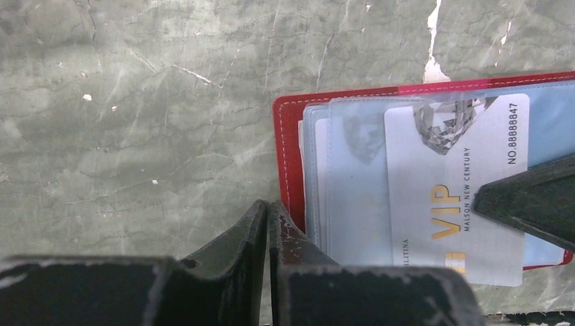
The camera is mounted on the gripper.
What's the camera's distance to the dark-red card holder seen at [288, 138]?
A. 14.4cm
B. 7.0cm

A

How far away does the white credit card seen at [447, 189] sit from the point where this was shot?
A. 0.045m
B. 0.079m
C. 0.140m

C

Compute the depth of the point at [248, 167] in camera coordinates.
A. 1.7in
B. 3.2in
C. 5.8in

C

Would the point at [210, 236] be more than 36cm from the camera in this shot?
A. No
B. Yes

A

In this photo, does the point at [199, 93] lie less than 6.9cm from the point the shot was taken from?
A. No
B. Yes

A

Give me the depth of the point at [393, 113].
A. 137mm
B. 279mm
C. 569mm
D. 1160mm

A

